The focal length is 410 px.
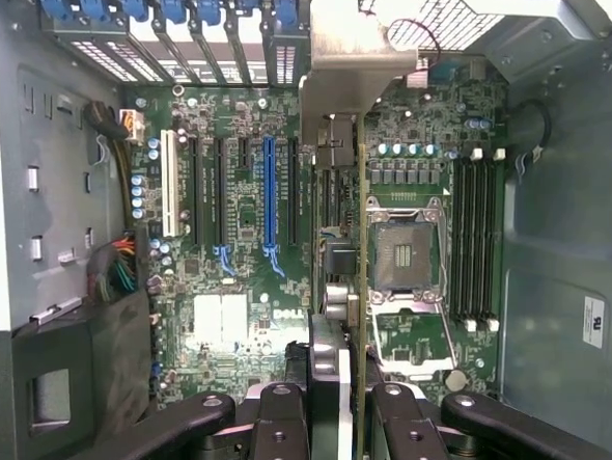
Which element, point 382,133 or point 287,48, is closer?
point 287,48

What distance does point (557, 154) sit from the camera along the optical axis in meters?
0.288

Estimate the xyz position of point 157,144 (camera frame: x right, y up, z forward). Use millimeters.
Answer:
(-122, 70, 334)

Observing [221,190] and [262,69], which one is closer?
[262,69]

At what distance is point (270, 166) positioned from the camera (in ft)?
1.123

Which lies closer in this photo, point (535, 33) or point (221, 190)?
point (535, 33)

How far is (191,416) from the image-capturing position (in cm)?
9.1

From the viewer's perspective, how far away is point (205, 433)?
90 mm

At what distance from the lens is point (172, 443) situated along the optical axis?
8.4 cm

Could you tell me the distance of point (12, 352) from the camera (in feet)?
0.655

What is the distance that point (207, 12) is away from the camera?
0.223 metres

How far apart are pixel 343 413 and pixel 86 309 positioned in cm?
20.3

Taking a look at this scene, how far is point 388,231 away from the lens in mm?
352

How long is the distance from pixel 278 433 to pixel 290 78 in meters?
0.282

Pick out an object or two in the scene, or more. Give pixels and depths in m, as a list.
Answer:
- raised round pivot pin (392, 389): 0.108 m
- green motherboard (248, 221): 0.346 m
- square processor socket (401, 253): 0.355 m

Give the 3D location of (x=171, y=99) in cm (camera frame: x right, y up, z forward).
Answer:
(-11.1, 10.8, 33.8)

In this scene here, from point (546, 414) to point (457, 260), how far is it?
13.3 centimetres

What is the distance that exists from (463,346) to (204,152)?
28.4cm
